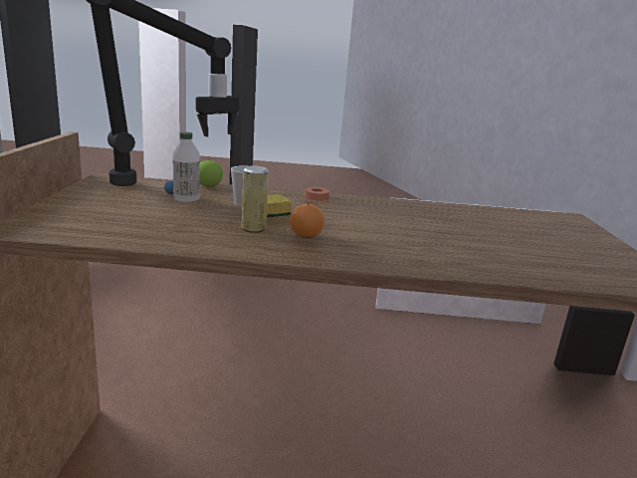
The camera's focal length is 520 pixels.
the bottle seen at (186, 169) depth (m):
1.2
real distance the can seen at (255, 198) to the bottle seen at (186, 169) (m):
0.3
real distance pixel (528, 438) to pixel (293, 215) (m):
1.3
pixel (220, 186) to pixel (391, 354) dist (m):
1.2
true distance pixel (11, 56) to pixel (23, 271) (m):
1.3
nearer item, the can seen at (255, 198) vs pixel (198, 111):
can seen at (255, 198)
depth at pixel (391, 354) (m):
2.3
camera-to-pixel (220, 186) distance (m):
1.4
